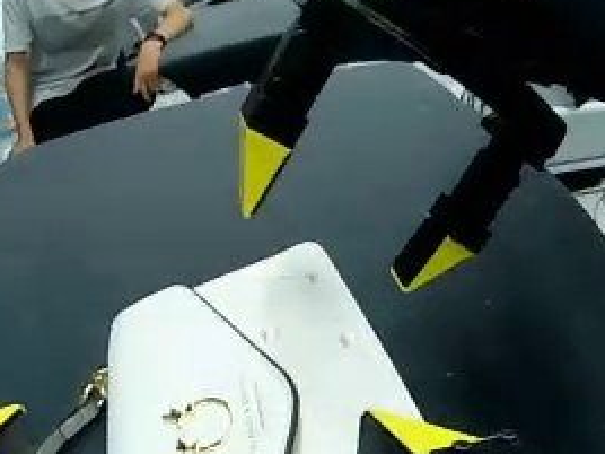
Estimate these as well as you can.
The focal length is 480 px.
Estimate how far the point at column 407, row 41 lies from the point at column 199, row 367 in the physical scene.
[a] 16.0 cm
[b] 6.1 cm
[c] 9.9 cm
a
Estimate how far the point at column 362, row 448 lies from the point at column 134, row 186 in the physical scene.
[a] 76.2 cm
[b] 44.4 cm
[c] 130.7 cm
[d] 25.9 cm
b
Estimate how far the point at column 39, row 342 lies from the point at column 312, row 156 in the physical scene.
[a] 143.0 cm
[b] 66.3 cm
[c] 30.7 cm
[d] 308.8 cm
c
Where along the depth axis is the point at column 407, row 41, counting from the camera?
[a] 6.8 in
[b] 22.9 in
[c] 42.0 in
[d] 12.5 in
a
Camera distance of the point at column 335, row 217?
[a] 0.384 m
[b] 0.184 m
a
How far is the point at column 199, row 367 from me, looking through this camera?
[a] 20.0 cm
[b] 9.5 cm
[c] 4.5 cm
a
